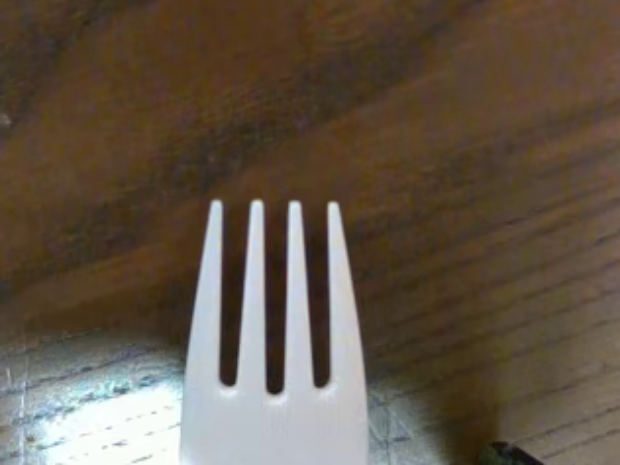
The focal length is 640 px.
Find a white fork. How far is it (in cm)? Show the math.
Pixel: (275, 446)
Endpoints: (183, 405), (365, 405)
Size in pixels = 365 − 183 = 182 px
True size ≈ 2.4 cm
Depth = focal length × true size / size in pixels = 640 × 2.4 / 182 = 8.4 cm
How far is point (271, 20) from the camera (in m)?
0.08
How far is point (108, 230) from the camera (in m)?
0.09
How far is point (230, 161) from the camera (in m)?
0.08
